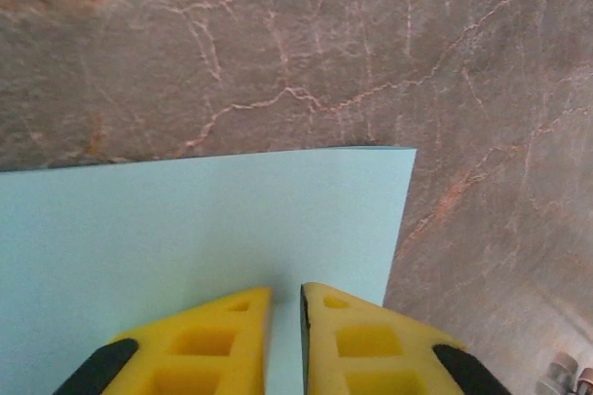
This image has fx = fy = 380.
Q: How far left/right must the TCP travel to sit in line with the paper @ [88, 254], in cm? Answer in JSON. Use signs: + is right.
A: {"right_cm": -3.3}
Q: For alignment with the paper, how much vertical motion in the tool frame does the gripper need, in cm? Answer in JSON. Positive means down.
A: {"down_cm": -2.9}
